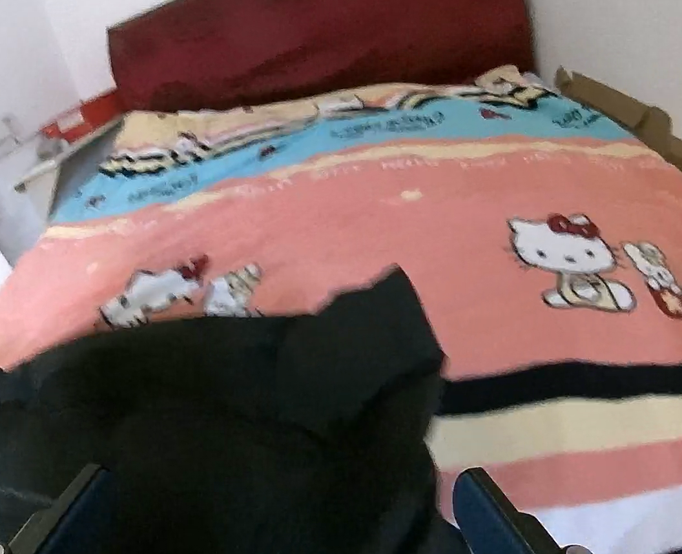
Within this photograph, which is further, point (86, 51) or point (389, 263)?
point (86, 51)

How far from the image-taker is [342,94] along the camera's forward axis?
1.160m

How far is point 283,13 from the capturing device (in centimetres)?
107.8

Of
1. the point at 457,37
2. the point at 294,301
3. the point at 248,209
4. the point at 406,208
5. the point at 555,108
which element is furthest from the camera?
the point at 457,37

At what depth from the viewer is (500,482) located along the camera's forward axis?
23.2 centimetres

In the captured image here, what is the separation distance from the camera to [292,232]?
0.550 metres

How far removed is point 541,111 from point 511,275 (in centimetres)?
67.1

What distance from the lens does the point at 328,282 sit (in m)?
0.447

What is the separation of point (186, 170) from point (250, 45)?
1.825ft

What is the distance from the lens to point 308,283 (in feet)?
1.482

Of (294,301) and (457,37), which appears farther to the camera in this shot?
(457,37)

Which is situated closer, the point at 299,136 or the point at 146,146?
the point at 299,136

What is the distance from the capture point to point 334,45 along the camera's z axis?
1.128 metres

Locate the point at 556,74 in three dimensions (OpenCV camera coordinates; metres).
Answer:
(0.700, -0.678, 1.025)

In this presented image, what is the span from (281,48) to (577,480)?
131.9 cm

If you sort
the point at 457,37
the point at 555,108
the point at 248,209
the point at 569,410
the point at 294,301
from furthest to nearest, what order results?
the point at 457,37
the point at 555,108
the point at 248,209
the point at 294,301
the point at 569,410

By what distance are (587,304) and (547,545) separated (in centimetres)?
35.7

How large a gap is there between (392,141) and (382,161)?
0.341 ft

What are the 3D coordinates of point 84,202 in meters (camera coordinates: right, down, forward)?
(-0.688, -0.240, 0.927)

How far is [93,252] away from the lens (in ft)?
2.123

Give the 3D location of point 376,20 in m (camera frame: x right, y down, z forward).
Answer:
(0.140, -0.827, 1.079)

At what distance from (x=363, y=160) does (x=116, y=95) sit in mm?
1112

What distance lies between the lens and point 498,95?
95.1cm
